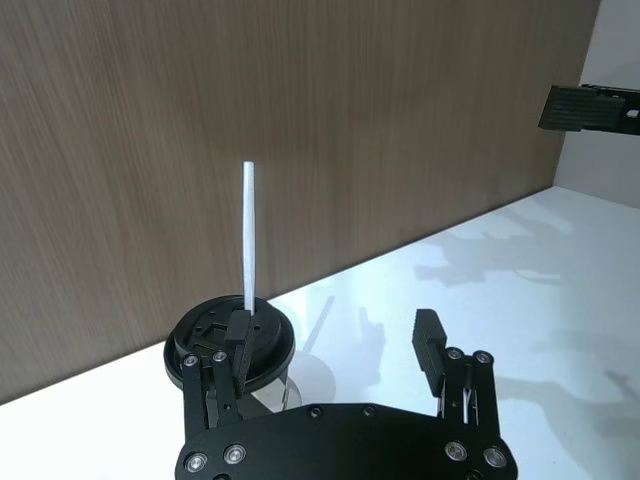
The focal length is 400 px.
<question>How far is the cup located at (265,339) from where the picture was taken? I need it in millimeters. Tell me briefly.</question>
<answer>Seen from the camera, the cup located at (265,339) lies at a depth of 259 mm.</answer>
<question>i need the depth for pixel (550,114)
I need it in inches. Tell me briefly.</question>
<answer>The distance between the lens and pixel (550,114) is 6.8 in.</answer>
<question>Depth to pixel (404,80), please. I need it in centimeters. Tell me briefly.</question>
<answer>In this image, the depth of pixel (404,80) is roughly 45.9 cm.</answer>
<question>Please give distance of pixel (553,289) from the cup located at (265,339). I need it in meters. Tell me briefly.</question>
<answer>The segment joining pixel (553,289) and the cup located at (265,339) has a length of 0.394 m.</answer>
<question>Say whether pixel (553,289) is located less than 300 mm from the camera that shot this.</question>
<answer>no</answer>
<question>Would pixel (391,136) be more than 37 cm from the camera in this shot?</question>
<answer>yes</answer>
